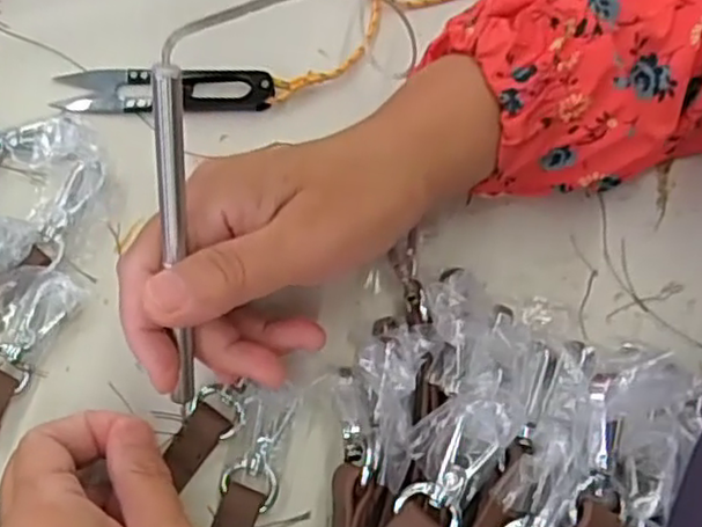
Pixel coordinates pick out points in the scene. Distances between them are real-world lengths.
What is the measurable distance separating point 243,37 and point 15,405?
0.198 metres

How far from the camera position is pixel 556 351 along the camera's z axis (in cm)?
30.1

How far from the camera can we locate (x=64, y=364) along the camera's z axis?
1.017 feet

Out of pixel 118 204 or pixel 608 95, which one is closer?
pixel 608 95

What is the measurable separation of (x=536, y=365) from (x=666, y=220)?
0.107 metres

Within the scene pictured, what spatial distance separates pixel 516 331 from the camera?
0.314m

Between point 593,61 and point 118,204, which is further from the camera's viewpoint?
point 118,204

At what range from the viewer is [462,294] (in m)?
0.317

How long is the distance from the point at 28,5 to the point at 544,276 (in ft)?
0.899

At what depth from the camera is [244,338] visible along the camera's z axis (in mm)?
288

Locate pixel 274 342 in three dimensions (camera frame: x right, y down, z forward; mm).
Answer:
(-30, 31, 289)

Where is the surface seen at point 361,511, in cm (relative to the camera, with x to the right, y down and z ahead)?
(0.3, 9.1, 27.2)

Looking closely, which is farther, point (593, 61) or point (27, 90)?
point (27, 90)

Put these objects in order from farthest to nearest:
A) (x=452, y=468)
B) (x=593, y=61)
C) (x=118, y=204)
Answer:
(x=118, y=204)
(x=593, y=61)
(x=452, y=468)

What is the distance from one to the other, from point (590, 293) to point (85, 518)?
230mm

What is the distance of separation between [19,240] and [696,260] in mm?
292

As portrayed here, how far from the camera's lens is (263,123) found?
0.362 m

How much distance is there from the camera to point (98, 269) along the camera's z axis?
328 mm

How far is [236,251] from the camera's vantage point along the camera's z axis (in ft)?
0.830

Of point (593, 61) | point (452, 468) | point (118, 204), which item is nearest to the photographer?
point (452, 468)

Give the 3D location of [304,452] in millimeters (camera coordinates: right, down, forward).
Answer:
(-19, 78, 303)

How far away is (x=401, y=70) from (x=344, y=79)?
0.029m

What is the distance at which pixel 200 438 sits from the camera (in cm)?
29.7
